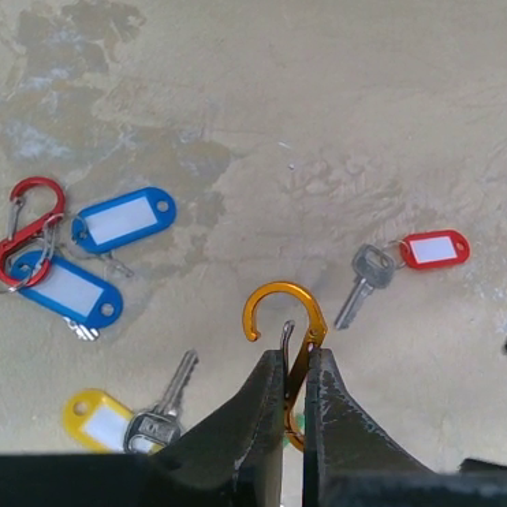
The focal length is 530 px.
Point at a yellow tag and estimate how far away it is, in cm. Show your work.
Position in the image: (96, 418)
Edges: (63, 410), (125, 429)
Apparent span = √((125 - 63)² + (429 - 410)²) = 65 px
Real span ≈ 2.8 cm
Depth = focal length · real span / apparent span = 530 · 2.8 / 65 = 22.8 cm
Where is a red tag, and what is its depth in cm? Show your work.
Position in the image: (442, 248)
Edges: (432, 232), (437, 266)
Apparent span = √((437 - 432)² + (266 - 232)²) = 34 px
Real span ≈ 2.1 cm
Depth = focal length · real span / apparent span = 530 · 2.1 / 34 = 32.7 cm
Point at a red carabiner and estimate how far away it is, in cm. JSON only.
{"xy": [17, 239], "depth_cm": 22.8}
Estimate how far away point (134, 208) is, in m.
0.254
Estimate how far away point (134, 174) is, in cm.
26.0
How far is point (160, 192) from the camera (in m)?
0.261
